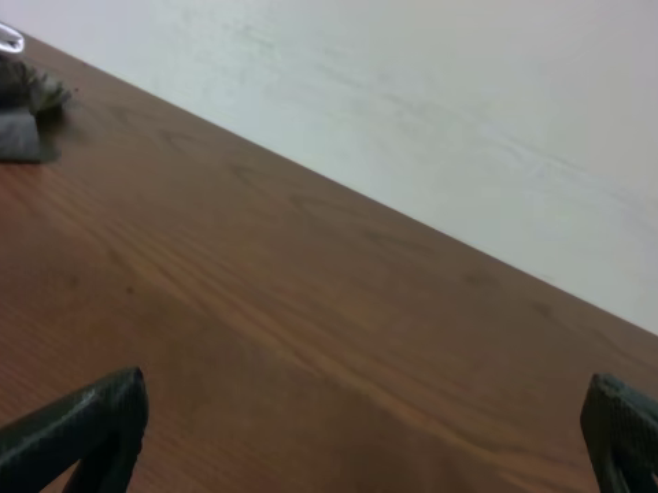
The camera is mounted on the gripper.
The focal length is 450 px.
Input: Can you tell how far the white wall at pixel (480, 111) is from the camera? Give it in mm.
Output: About 545 millimeters.
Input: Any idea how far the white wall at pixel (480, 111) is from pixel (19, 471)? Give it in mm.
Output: It's about 571 millimeters.
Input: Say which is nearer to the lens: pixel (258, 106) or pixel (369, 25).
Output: I'd say pixel (369, 25).
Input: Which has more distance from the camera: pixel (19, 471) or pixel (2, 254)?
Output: Pixel (2, 254) sits farther back.
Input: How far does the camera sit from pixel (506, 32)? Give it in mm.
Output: I'd say 503 millimeters.
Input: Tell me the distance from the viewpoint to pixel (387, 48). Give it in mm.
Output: 563 millimeters or so.
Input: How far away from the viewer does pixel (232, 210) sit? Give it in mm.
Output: The camera is 500 millimeters from pixel (232, 210).
